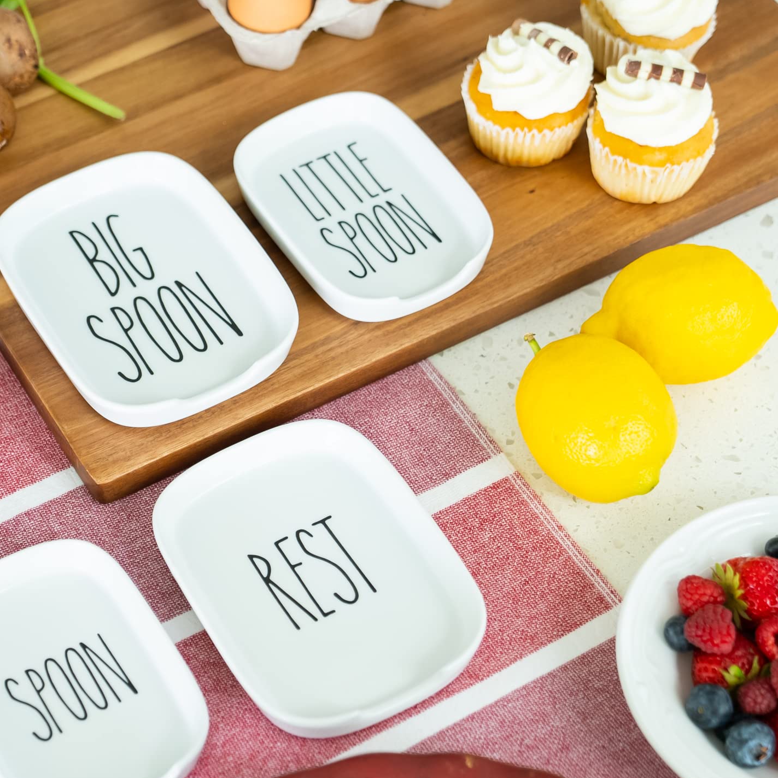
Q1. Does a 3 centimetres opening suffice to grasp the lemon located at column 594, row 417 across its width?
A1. no

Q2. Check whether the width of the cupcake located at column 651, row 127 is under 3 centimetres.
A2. no

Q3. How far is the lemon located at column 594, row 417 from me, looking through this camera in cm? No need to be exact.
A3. 81 centimetres

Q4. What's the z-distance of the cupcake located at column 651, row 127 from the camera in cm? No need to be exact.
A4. 88 centimetres

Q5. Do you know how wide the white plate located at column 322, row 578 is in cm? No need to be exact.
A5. 11 centimetres

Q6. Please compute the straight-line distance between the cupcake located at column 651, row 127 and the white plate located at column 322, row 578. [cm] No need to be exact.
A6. 27 centimetres

